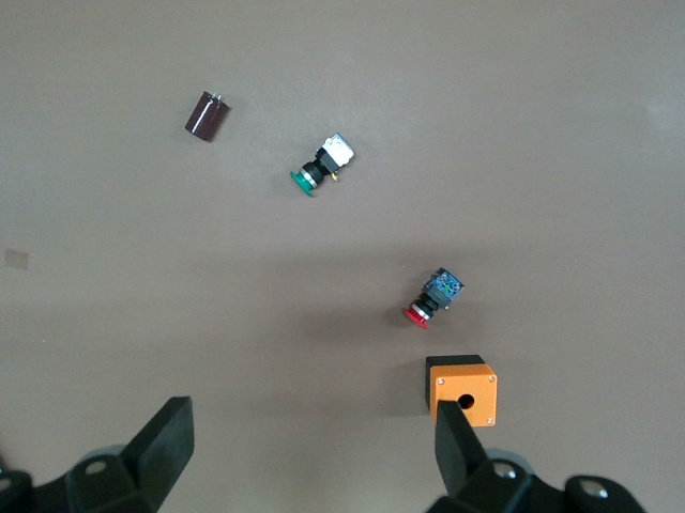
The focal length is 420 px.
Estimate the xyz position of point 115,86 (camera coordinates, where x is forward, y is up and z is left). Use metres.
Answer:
(0.504, 0.212, 0.283)

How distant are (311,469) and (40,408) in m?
0.398

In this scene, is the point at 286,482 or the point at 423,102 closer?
the point at 423,102

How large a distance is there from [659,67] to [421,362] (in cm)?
48.0

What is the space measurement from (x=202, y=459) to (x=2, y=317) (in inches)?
13.26

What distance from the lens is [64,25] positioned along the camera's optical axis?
1.612ft

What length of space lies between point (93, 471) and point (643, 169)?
0.643m

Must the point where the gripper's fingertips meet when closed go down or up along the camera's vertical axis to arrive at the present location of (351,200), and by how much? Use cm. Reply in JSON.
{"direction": "up", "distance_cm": 13.4}

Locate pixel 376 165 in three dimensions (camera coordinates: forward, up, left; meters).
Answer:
(0.526, 0.118, -0.039)

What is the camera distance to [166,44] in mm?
496

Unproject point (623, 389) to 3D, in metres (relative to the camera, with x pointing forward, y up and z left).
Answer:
(0.586, -0.188, -0.397)

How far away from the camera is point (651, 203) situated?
0.539m

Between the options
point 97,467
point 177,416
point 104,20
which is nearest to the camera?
point 97,467

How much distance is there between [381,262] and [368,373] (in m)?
0.159

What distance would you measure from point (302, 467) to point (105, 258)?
15.90 inches

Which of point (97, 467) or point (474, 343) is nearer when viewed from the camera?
point (97, 467)

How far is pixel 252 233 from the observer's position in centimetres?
54.0

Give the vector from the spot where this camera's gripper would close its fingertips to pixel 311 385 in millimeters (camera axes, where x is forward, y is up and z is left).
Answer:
(417, -119, 36)

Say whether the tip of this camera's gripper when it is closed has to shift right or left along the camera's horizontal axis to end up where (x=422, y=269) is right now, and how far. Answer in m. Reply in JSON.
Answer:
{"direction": "right", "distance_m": 0.113}

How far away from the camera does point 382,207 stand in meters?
0.536

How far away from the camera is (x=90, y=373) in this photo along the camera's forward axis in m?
0.574

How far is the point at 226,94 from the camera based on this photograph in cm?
50.8

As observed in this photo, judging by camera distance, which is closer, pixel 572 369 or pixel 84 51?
pixel 84 51

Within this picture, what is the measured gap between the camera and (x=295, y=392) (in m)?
0.583

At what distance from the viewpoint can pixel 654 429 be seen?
59.8 centimetres

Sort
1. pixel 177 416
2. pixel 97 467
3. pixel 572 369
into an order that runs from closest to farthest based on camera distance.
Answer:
pixel 97 467 < pixel 177 416 < pixel 572 369

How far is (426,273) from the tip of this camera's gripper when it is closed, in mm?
409
